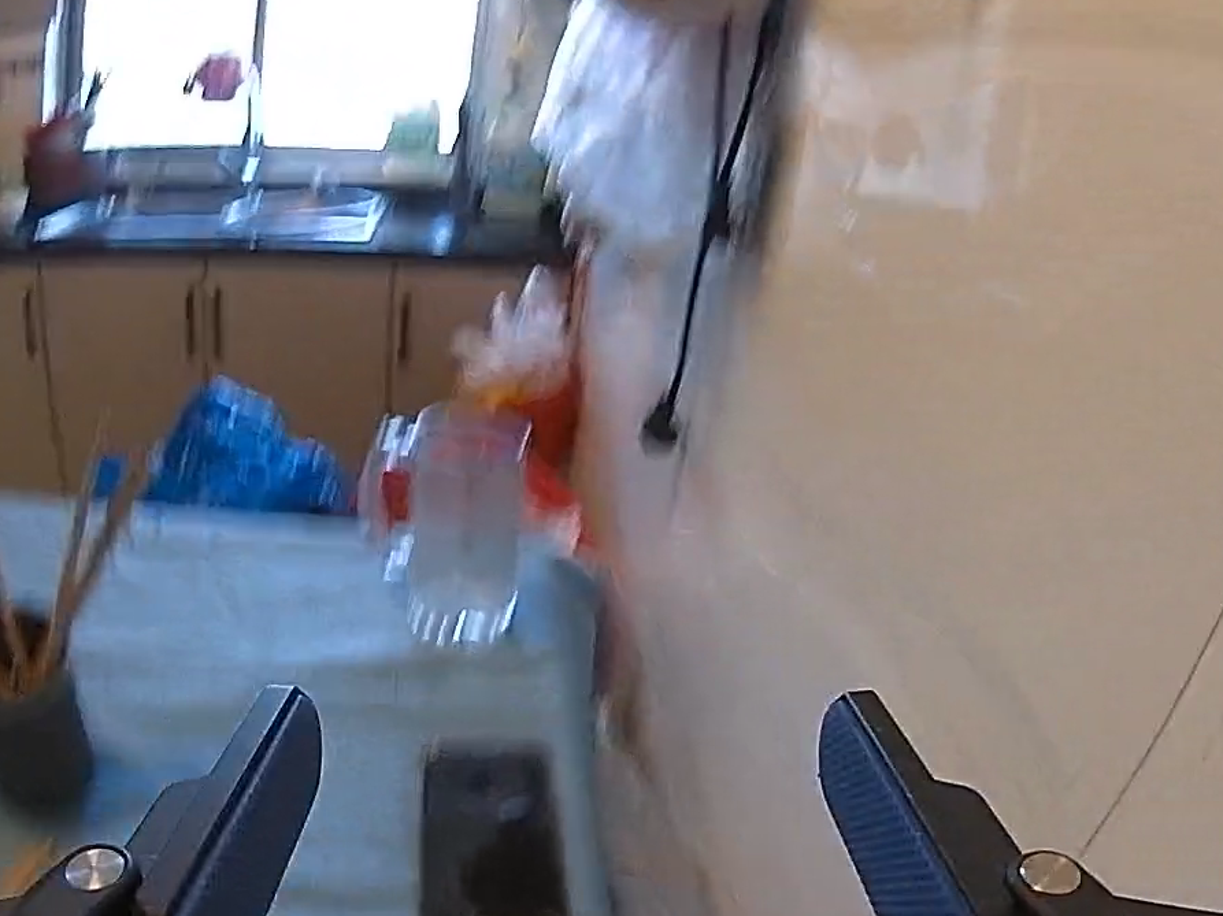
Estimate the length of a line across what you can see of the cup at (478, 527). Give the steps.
Physical size ≈ 7.9 cm
Endpoints: (409, 522), (520, 530)
Size in the image = √((520 − 409)² + (530 − 522)²) = 111 px
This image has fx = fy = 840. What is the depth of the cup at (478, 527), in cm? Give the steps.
Distance = focal length × physical size ÷ size in the image = 840 × 7.9 ÷ 111 = 59.8 cm
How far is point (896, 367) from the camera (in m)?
0.407
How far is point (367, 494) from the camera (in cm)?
62.2
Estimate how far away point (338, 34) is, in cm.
185.7
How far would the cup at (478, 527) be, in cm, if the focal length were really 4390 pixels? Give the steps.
Distance = focal length × physical size ÷ size in the image = 4390 × 7.9 ÷ 111 = 312.4 cm
